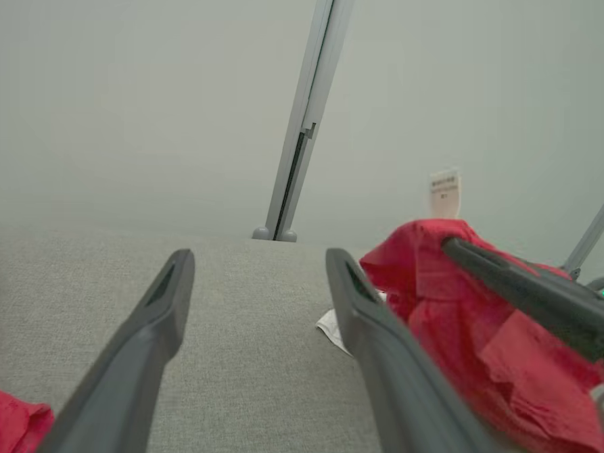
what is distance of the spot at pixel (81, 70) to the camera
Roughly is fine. 22 in
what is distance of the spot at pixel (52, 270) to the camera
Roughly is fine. 12 in
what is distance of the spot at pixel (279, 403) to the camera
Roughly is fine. 9 in
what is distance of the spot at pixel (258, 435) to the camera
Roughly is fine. 8 in
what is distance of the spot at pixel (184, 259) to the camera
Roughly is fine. 4 in
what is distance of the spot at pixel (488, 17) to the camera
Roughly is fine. 30 in
